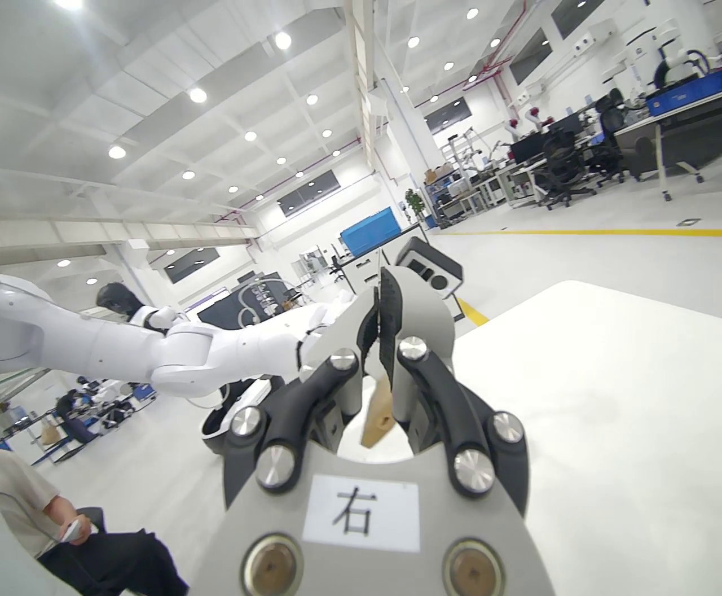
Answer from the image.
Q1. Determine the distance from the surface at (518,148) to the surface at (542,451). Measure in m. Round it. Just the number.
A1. 5.1

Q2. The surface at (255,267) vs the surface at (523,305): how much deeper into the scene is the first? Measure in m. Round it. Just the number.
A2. 6.1

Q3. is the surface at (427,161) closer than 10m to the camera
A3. Yes.

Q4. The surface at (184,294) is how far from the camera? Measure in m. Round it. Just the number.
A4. 6.4

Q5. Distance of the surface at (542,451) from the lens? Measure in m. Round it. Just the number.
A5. 0.3

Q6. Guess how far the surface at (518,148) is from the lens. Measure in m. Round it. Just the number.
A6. 4.2

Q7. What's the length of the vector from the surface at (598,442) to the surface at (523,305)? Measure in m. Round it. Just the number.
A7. 0.4

